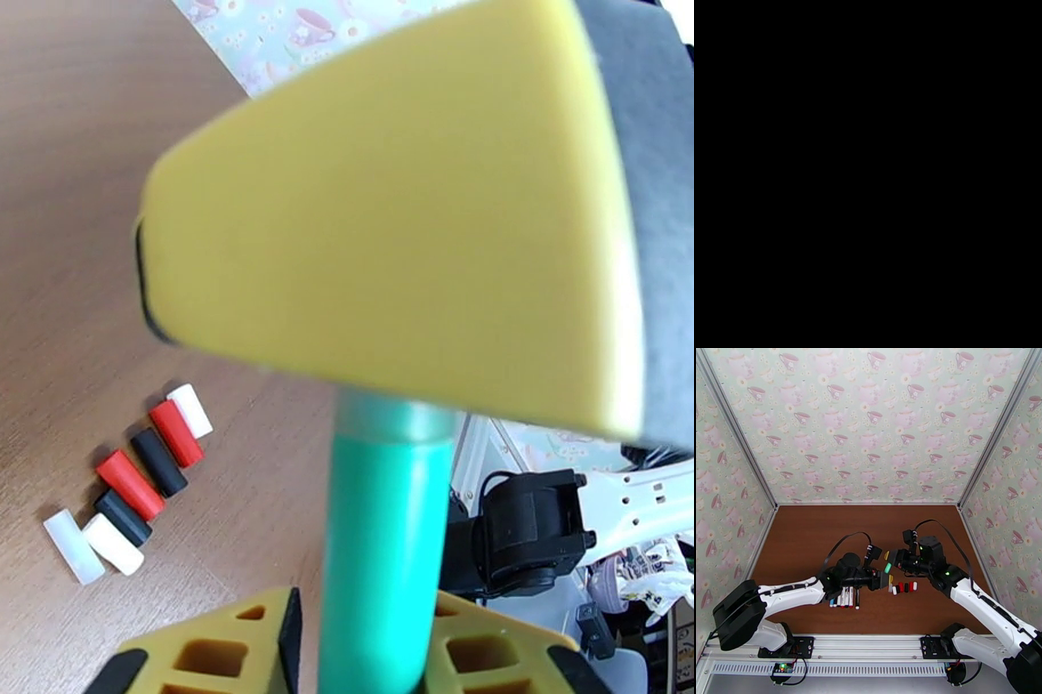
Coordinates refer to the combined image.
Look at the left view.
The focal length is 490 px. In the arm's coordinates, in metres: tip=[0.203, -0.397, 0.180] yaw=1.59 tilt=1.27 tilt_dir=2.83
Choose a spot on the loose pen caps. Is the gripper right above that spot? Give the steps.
Loose pen caps: pixel (130, 484)
Spot straight below the gripper: (96, 609)
Error right in the image ≈ 0.003 m
Error up in the image ≈ 0.067 m
Image right, in the arm's axes = (cos(yaw), sin(yaw)) = (cos(1.59), sin(1.59)) = (-0.019, 1.000)
Image up, in the arm's axes = (-sin(yaw), cos(yaw)) = (-1.000, -0.019)
Move = error right * image right + error up * image up = 0.003 * (-0.019, 1.000) + 0.067 * (-1.000, -0.019) = (-0.067, 0.002) m
Goal = tip + move = (0.203, -0.397) + (-0.067, 0.002) = (0.136, -0.395) m
Length of the move = sqrt((-0.067)^2 + 0.002^2) = 0.067 m
Lined up (within 0.02 m)? 0.067 >= 0.02, so no
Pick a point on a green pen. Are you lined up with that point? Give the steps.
Green pen: pixel (384, 535)
Spot straight below the gripper: (96, 609)
Error right in the image ≈ -0.036 m, after correcting for the viewing angle (in raw pixels, the point is right of the landing spot)
Error up in the image ≈ 0.000 m
Image right, in the arm's axes = (cos(yaw), sin(yaw)) = (cos(1.59), sin(1.59)) = (-0.019, 1.000)
Image up, in the arm's axes = (-sin(yaw), cos(yaw)) = (-1.000, -0.019)
Move = error right * image right + error up * image up = -0.036 * (-0.019, 1.000) + 0.000 * (-1.000, -0.019) = (0.001, -0.036) m
Goal = tip + move = (0.203, -0.397) + (0.001, -0.036) = (0.204, -0.433) m
Length of the move = sqrt(0.001^2 + (-0.036)^2) = 0.036 m
Lined up (within 0.02 m)? 0.036 >= 0.02, so no
